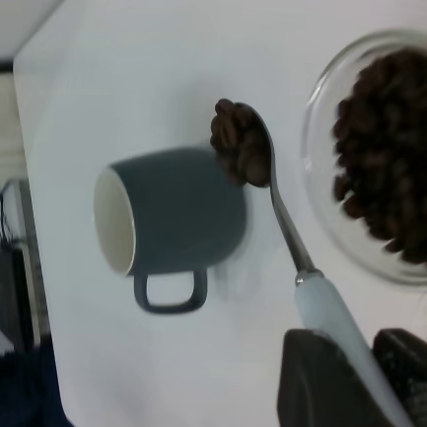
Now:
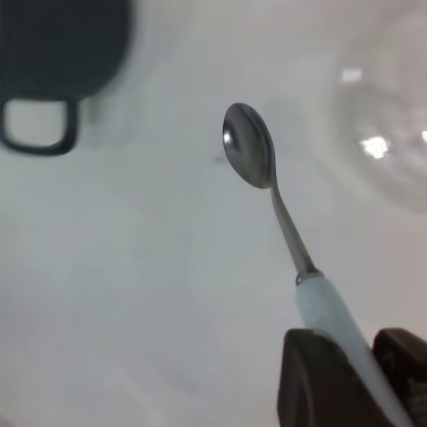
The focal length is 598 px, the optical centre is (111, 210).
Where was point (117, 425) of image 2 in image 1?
out of view
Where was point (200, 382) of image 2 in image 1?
out of view
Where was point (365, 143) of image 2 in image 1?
out of view
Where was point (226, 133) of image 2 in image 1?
hidden
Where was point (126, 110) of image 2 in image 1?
[247, 276]
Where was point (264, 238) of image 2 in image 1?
hidden
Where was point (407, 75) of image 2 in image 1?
out of view
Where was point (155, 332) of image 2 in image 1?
out of view
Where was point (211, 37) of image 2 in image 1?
[316, 241]
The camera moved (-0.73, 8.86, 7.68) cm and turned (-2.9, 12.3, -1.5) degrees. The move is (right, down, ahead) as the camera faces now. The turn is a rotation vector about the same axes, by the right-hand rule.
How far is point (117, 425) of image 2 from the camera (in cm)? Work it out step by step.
In image 1: out of view, so can't triangulate
Estimated depth ~ 44.0 cm
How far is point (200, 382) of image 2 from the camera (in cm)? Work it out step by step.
In image 1: out of view, so can't triangulate
Estimated depth ~ 35.1 cm
